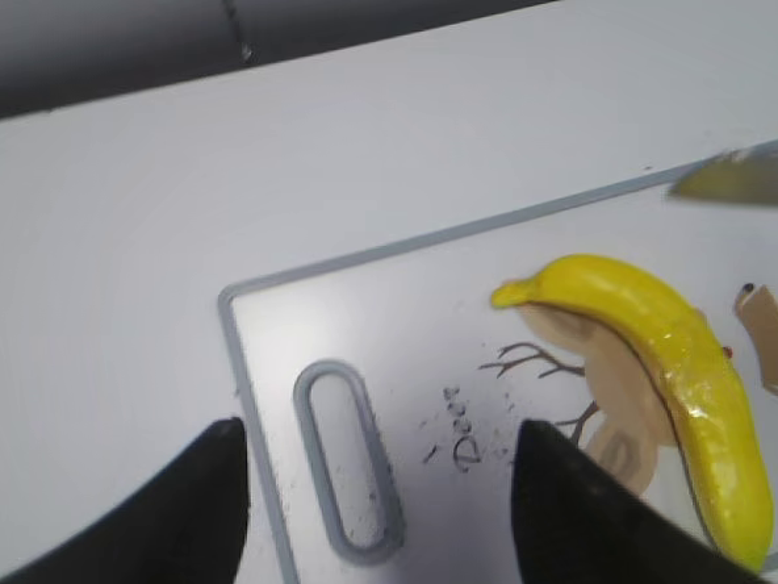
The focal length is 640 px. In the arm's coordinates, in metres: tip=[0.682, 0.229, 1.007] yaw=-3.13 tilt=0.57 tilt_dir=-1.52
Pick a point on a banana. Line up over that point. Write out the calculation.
Banana: at (690, 371)
Where the gripper would land: (384, 448)
Error right in the image ≈ 0.151 m
Error up in the image ≈ 0.039 m
Image right, in the arm's axes = (cos(yaw), sin(yaw)) = (cos(-3.13), sin(-3.13)) = (-1.000, -0.012)
Image up, in the arm's axes = (-sin(yaw), cos(yaw)) = (0.012, -1.000)
Move = error right × image right + error up × image up = 0.151 × (-1.000, -0.012) + 0.039 × (0.012, -1.000) = (-0.151, -0.041) m
Target = tip + move = (0.682, 0.229) + (-0.151, -0.041) = (0.531, 0.188) m
Length of the move = √((-0.151)² + (-0.041)²) = 0.156 m
Lined up already (within 0.02 m)? 0.156 ≥ 0.02, so no
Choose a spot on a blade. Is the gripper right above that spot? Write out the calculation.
Blade: at (731, 178)
Where the gripper would land: (384, 448)
Error right in the image ≈ 0.196 m
Error up in the image ≈ 0.151 m
Image right, in the arm's axes = (cos(yaw), sin(yaw)) = (cos(-3.13), sin(-3.13)) = (-1.000, -0.012)
Image up, in the arm's axes = (-sin(yaw), cos(yaw)) = (0.012, -1.000)
Move = error right × image right + error up × image up = 0.196 × (-1.000, -0.012) + 0.151 × (0.012, -1.000) = (-0.194, -0.153) m
Target = tip + move = (0.682, 0.229) + (-0.194, -0.153) = (0.488, 0.076) m
Length of the move = √((-0.194)² + (-0.153)²) = 0.247 m
Lined up (within 0.02 m)? 0.247 ≥ 0.02, so no
